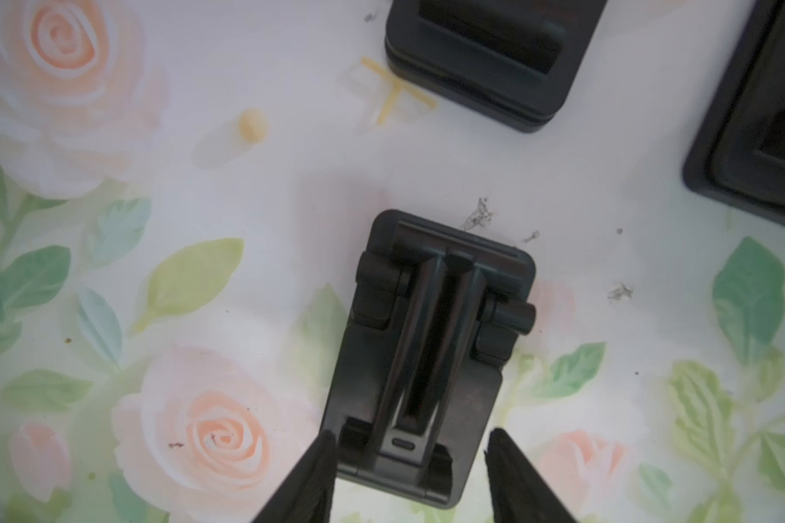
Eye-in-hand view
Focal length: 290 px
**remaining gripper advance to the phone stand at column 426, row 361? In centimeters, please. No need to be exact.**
2 cm

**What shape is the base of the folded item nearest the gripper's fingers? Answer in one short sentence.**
It is a rectangle with rounded corners.

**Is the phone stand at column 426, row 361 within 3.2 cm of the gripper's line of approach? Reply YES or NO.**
YES

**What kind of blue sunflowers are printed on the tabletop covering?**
They're pink or peach roses, not blue sunflowers.

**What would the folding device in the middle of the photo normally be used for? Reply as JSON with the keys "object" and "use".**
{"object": "folding phone stand", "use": "propping up a phone or small tablet"}

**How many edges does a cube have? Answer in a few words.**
Twelve edges.

